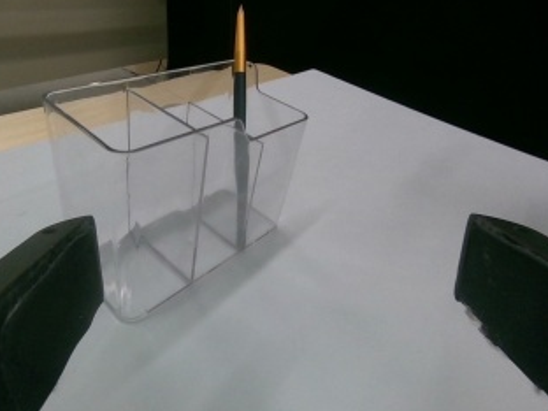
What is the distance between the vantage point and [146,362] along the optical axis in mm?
174

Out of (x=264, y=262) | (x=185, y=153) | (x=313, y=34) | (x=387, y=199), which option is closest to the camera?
(x=185, y=153)

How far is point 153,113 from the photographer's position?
0.20m

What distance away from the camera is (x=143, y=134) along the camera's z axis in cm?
19.4

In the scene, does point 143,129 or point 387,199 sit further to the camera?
point 387,199

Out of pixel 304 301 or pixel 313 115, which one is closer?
pixel 304 301

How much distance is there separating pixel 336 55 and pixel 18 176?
1.18 metres

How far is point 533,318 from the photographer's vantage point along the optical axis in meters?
0.07

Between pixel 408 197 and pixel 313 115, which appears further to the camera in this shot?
pixel 313 115

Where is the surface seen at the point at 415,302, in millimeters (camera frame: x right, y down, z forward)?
(87, 61, 244)

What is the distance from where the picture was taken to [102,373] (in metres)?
0.17

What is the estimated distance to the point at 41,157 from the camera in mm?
279

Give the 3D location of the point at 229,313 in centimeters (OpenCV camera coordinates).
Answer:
(-2.5, 5.9, 20.7)

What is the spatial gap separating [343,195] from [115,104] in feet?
0.66

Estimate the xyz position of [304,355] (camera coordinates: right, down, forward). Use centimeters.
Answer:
(1.5, 7.7, 19.6)

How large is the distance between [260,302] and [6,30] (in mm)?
1431

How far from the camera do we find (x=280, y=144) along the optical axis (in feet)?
0.69

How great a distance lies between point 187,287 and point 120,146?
3.39 inches

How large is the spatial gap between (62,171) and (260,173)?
0.10m

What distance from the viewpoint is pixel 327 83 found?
0.55m

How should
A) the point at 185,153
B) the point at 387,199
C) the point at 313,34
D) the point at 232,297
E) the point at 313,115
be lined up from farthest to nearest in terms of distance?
the point at 313,34
the point at 313,115
the point at 387,199
the point at 232,297
the point at 185,153

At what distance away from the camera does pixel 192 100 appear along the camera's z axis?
222 millimetres

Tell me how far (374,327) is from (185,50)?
4.393ft
